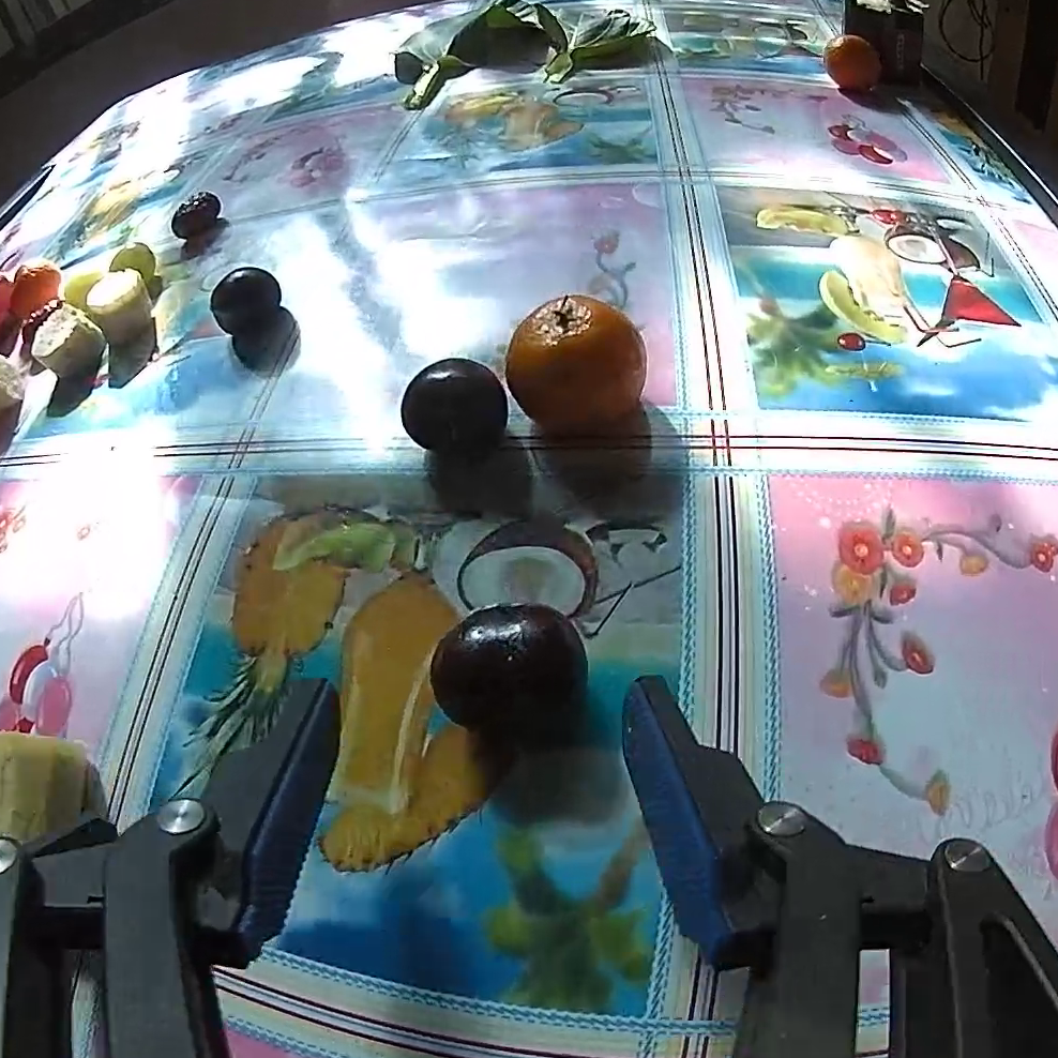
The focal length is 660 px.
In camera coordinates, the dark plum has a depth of 122 millimeters.
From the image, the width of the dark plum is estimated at 31 millimeters.
